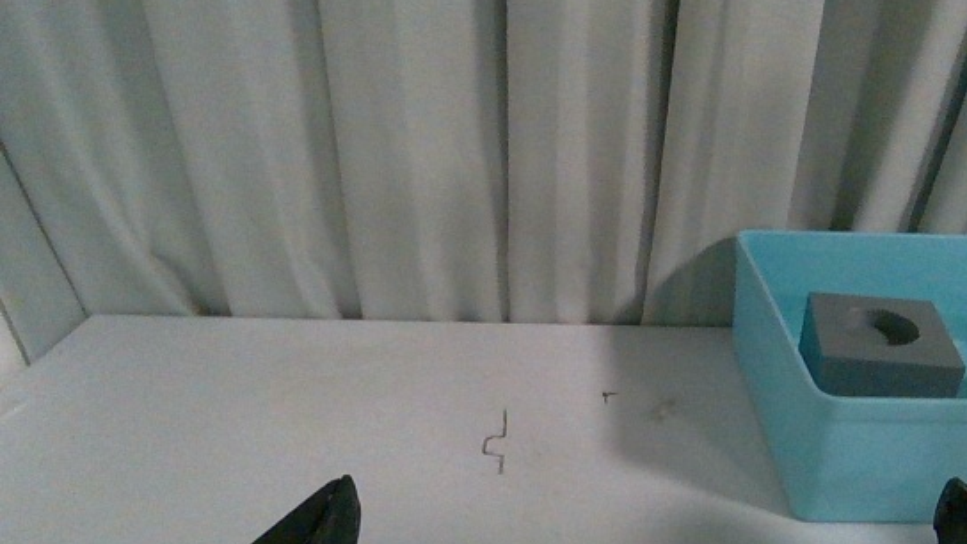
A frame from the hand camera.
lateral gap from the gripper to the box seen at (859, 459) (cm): right 16.1
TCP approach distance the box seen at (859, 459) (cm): 24.4
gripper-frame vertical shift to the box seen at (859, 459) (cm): down 19.8
